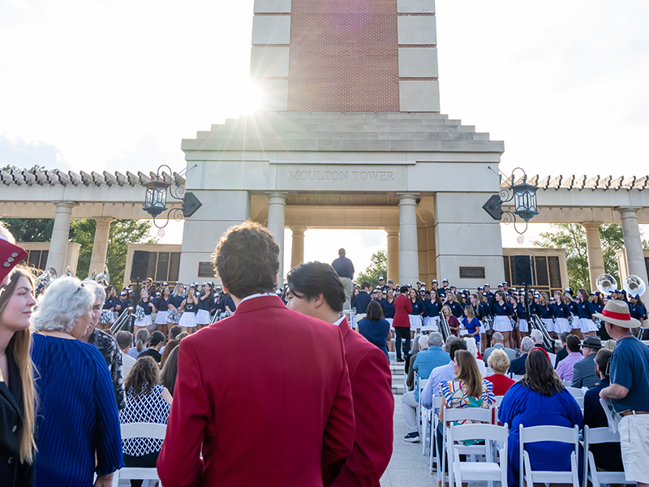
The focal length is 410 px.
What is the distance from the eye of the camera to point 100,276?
14.2 m

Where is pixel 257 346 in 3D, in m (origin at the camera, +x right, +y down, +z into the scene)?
(-0.28, 0.43, 1.71)

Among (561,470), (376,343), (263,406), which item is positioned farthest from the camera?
(376,343)

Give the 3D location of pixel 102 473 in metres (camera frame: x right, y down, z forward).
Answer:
(-1.36, 1.41, 2.53)

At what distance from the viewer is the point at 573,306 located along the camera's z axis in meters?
15.3

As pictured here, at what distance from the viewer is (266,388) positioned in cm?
167

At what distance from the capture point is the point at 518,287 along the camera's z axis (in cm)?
2058

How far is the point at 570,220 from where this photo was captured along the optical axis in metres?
25.4

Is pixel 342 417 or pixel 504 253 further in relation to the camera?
pixel 504 253

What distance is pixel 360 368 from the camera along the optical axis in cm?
214

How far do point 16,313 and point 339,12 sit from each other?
27.3m

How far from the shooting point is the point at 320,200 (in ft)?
74.8

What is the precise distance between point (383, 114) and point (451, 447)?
1971 cm

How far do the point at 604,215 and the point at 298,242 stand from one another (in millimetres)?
19318

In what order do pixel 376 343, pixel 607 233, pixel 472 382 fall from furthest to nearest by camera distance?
pixel 607 233 → pixel 376 343 → pixel 472 382

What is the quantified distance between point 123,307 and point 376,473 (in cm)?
1617

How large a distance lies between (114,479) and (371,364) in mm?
2847

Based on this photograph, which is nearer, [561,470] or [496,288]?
[561,470]

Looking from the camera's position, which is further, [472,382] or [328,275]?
[472,382]

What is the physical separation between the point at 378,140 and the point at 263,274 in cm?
1850

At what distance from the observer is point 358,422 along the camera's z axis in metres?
2.08

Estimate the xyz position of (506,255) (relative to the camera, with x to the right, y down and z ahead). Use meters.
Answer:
(12.37, 0.80, 27.75)

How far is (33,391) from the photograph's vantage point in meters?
2.12
